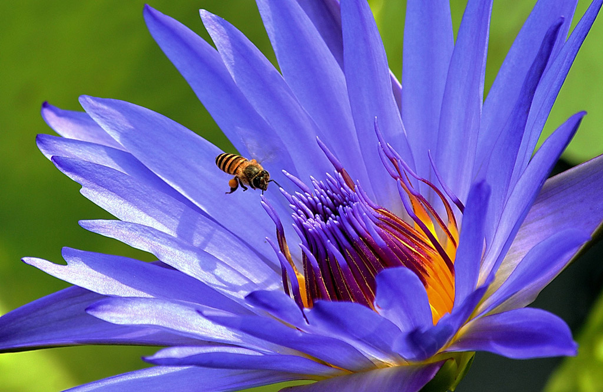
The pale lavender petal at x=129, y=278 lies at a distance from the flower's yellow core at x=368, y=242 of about 4.3 centimeters.
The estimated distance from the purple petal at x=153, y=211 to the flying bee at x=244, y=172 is 1.8 centimeters.
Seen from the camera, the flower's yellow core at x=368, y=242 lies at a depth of 15.2 centimeters.
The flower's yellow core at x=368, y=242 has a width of 3.2 centimeters.
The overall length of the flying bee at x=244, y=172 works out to 1.3 centimeters.
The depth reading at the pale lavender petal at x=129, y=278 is 14.1 centimeters.
